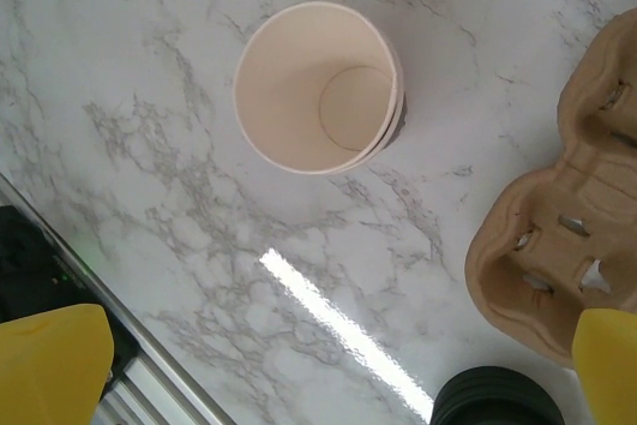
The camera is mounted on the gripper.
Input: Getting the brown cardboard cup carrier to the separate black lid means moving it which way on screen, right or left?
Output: Left.
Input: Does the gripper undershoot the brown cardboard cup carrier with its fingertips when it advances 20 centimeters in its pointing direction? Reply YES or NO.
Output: NO.
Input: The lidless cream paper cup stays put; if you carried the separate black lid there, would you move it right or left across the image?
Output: Left.
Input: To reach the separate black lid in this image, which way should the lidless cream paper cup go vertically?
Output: Down.
